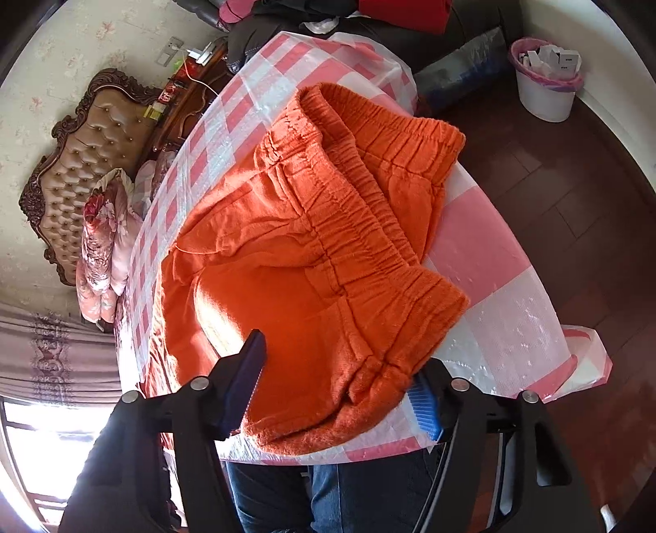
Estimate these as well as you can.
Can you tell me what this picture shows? A pair of orange shorts with an elastic waistband lies on a checked tablecloth in a bedroom, with black gripper arms reaching in from the bottom edge.
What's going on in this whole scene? An orange garment is laid out on a table covered with a pink-and-white checked cloth, and black gripper arms are in front of it. Someone in dark jeans stands at the near side of the table. Around it are a tufted headboard with a carved wooden frame, a curtained window, a dark tiled floor and a small lined bin.
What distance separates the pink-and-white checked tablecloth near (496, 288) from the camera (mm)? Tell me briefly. Maybe 113 mm.
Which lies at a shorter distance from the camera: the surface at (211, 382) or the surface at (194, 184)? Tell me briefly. Looks like the surface at (211, 382).
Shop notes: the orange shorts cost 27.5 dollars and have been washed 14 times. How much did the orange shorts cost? 27.5 dollars
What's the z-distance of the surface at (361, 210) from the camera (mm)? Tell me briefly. The surface at (361, 210) sits about 123 mm away.
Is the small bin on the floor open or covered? Open, with things inside
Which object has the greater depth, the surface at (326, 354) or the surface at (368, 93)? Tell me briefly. The surface at (368, 93) is the more distant one.
